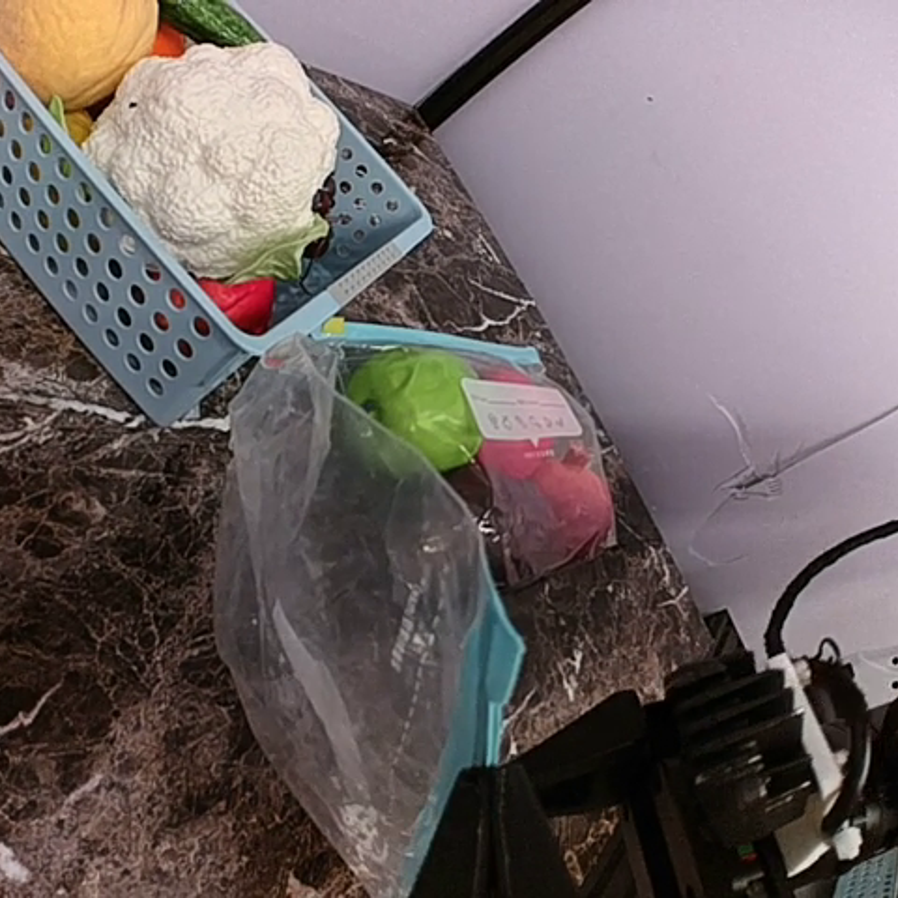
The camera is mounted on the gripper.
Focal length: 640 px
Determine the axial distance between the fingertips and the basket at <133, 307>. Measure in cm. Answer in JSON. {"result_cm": 16.7}
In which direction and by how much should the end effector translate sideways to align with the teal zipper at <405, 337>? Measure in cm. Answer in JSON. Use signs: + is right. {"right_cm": -4.6}
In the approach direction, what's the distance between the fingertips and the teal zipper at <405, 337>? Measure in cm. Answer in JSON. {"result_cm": 29.3}
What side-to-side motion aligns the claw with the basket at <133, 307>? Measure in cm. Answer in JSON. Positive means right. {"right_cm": -14.1}
